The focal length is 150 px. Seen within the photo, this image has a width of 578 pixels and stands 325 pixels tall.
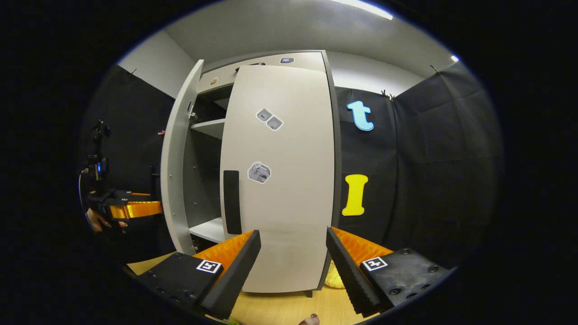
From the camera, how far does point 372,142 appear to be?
0.88 metres

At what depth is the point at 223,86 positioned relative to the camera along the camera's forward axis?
0.41 meters

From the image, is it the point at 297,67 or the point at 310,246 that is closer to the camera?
the point at 310,246

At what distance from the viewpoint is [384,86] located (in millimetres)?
988

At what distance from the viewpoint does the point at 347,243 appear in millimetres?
102

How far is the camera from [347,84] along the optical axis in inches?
39.71

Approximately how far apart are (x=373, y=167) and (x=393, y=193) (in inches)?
11.11

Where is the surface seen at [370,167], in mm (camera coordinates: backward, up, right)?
(-866, -10, 544)

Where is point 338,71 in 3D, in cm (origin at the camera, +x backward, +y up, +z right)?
(-105.8, 104.7, 47.3)

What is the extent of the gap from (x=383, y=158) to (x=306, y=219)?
857mm

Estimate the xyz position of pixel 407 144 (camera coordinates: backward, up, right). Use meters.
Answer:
(-0.753, 0.169, 0.819)

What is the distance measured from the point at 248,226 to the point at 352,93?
1.20 m

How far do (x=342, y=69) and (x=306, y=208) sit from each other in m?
1.51

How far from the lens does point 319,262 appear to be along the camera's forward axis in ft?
0.93

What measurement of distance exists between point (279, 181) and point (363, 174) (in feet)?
2.51

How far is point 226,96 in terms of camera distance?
1.573ft

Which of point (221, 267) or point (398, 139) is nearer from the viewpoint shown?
point (221, 267)

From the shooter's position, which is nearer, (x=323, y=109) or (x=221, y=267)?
(x=221, y=267)

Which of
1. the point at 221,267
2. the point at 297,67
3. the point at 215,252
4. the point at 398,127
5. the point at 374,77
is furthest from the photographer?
the point at 374,77

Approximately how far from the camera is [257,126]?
0.31 m

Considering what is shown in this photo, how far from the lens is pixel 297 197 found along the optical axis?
0.30 m

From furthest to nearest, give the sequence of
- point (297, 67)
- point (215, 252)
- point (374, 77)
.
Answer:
point (374, 77) → point (297, 67) → point (215, 252)

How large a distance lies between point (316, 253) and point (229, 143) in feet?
1.18
